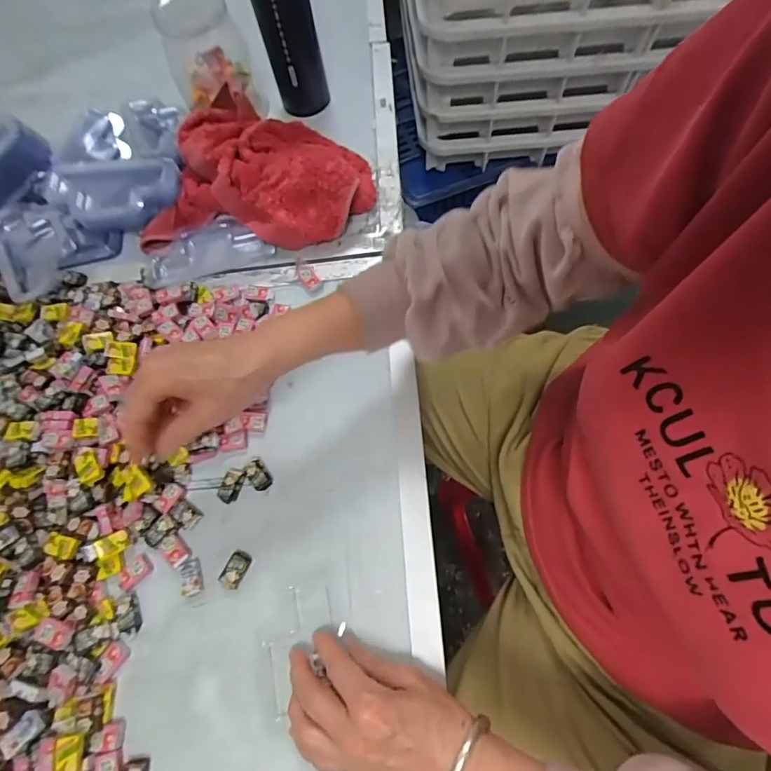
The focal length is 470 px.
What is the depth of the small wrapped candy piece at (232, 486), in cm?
42.1
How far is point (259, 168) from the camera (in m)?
0.497
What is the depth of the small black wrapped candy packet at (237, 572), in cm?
39.3
